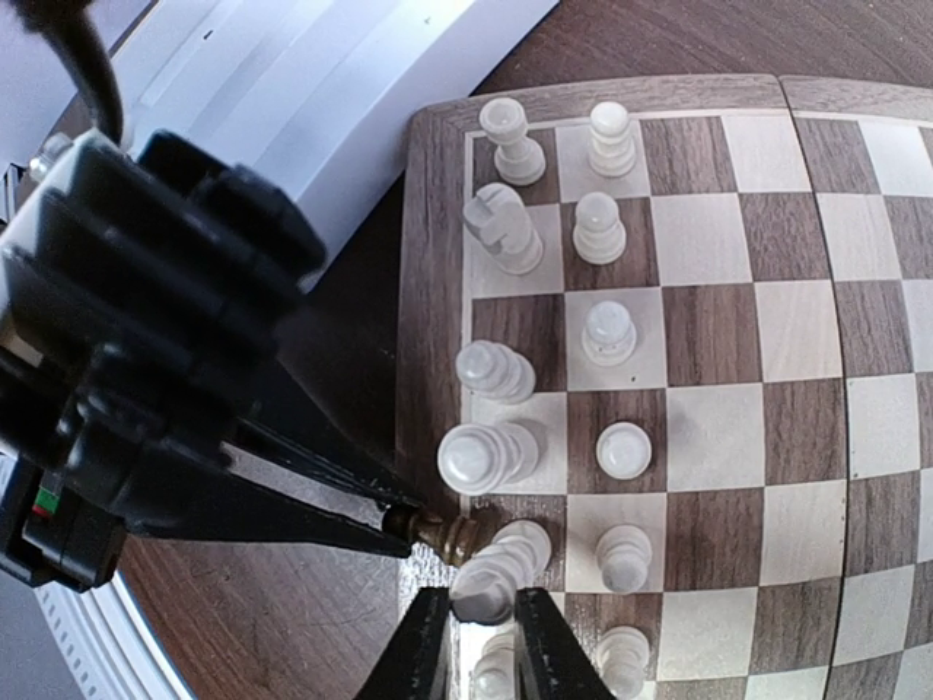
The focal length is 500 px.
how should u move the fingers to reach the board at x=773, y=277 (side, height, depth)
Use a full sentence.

In the end effector's own frame, reaching the board at x=773, y=277 takes a move of 9.0 cm to the right, 5.3 cm up and 6.7 cm forward.

